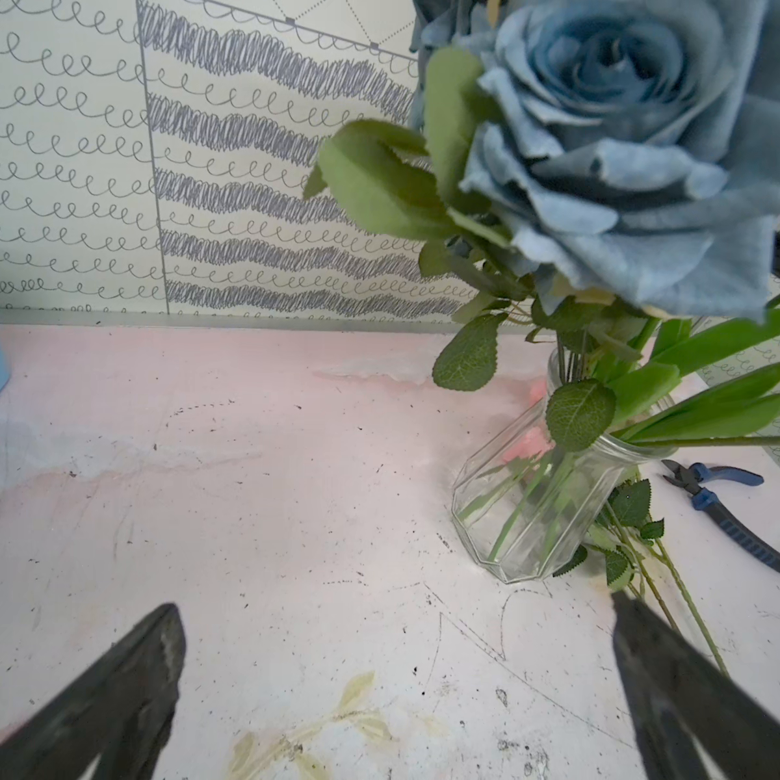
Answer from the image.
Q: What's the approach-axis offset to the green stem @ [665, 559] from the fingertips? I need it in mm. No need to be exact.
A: 244 mm
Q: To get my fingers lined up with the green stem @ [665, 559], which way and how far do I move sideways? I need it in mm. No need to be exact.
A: right by 260 mm
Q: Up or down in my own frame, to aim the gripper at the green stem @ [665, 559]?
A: down
